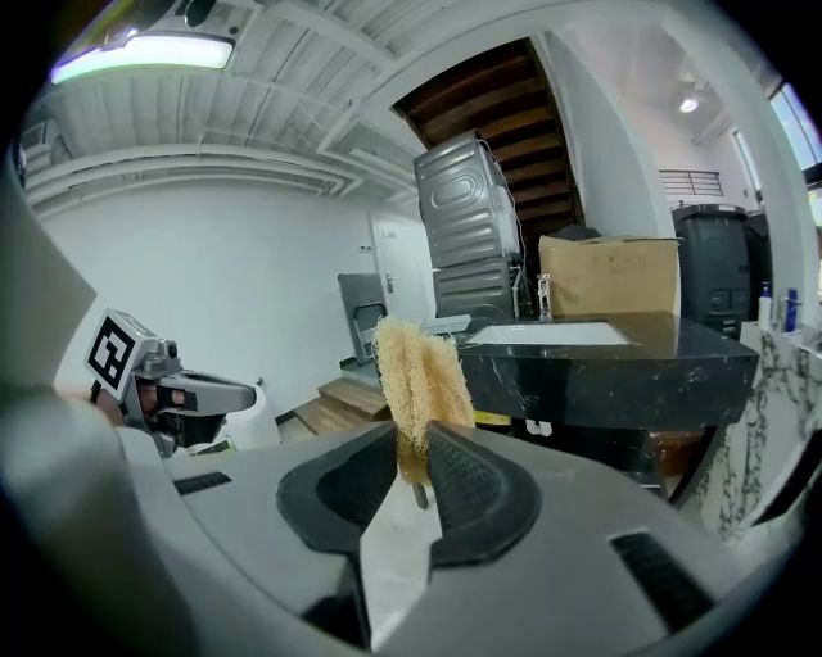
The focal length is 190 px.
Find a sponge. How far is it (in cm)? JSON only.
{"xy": [420, 372], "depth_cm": 10.7}
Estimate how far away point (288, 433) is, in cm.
152.1
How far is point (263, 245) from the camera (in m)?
1.59
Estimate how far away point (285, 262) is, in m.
1.78
